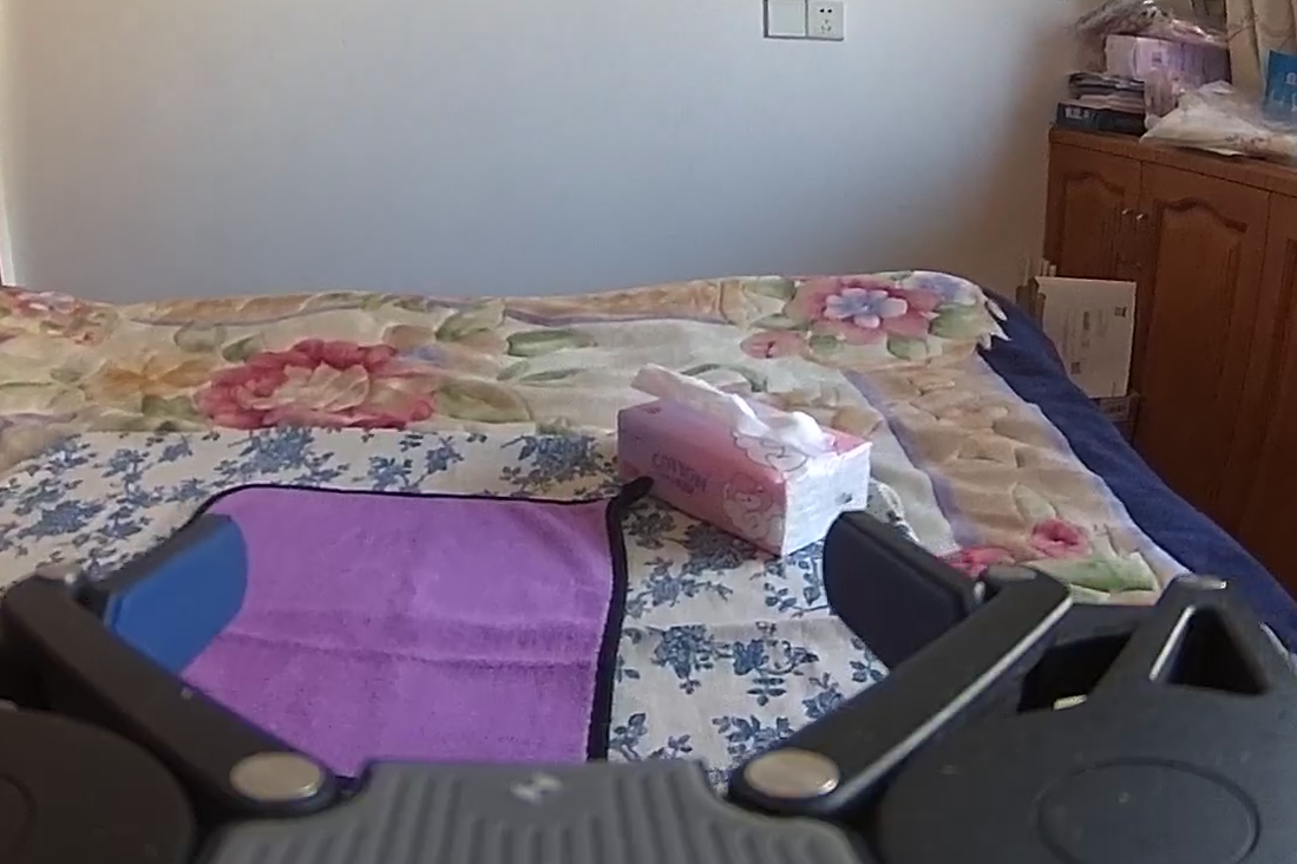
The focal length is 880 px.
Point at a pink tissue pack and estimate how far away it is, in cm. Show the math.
Position in the image: (734, 465)
Opposite edges: (715, 524), (764, 406)
Span in the image = √((764 - 715)² + (524 - 406)²) = 128 px
True span ≈ 8.2 cm
Depth = focal length × true span / span in the image = 880 × 8.2 / 128 = 56.4 cm
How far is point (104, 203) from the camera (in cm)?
194.1
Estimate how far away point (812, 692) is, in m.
0.382
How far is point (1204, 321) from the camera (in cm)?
115.1
